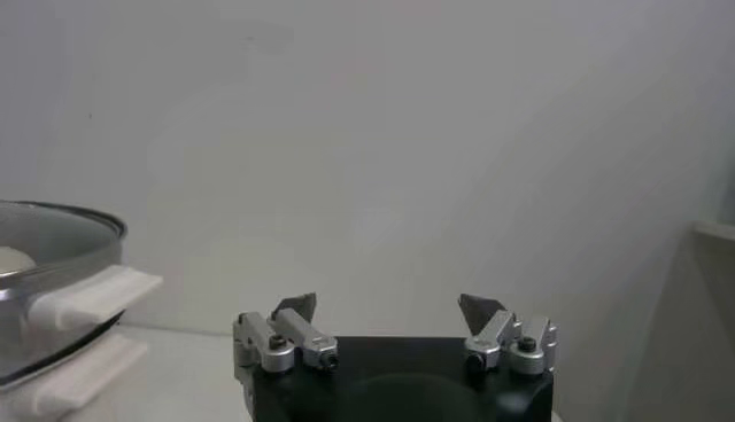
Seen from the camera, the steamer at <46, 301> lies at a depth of 10 inches.
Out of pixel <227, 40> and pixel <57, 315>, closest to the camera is pixel <57, 315>.
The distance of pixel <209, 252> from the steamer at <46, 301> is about 14 inches.
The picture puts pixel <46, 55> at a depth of 21 inches.
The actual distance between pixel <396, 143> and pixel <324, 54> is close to 7 inches.
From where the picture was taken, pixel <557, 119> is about 21 inches away.
